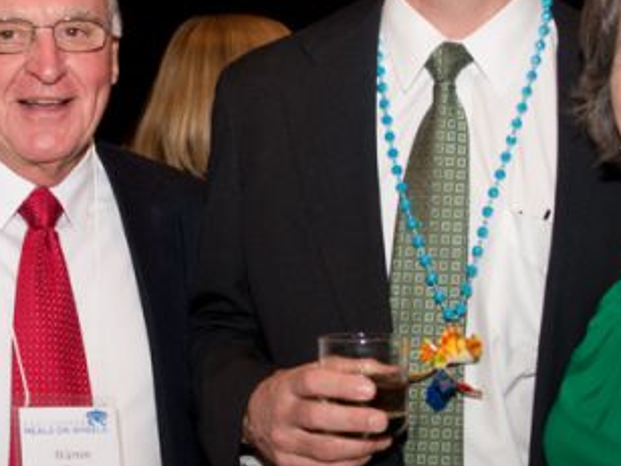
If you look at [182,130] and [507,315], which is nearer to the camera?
[507,315]

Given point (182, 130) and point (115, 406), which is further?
point (182, 130)

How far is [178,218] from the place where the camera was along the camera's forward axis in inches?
106

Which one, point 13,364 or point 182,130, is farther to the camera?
point 182,130

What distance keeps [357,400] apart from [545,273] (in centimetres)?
51

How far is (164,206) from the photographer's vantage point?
2.70 m

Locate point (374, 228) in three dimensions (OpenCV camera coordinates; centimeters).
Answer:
(10, -1, 216)

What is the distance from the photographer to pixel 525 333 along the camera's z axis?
217 centimetres

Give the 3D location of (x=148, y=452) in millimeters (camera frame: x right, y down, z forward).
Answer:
(-291, 394, 2503)

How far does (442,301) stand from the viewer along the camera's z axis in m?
2.13

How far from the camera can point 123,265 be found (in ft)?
8.61

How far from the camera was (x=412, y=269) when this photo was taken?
2.15 meters

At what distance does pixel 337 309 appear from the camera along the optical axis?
2.15 metres

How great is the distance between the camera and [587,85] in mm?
2129

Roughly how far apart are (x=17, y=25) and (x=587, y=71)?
1.06 meters

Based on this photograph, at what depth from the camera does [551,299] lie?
213cm

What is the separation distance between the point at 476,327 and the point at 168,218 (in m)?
0.77

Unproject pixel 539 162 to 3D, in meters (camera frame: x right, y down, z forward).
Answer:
(0.36, -0.11, 2.23)

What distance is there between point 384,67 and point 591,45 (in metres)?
0.36

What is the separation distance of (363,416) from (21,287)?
2.88ft

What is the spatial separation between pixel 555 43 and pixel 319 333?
2.04ft
